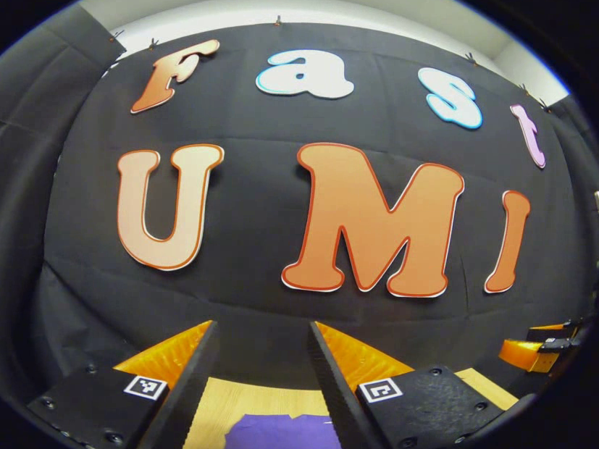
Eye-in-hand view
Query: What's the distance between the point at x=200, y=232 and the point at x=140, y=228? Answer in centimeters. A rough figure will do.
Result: 17cm
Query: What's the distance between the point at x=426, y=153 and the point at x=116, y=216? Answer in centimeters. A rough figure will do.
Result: 76cm
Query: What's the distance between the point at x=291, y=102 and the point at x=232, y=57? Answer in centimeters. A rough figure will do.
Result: 30cm
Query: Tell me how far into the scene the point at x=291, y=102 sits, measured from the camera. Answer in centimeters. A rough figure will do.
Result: 45cm
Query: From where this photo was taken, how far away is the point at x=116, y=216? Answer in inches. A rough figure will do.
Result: 18in
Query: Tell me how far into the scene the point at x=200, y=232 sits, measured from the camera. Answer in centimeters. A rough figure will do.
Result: 43cm
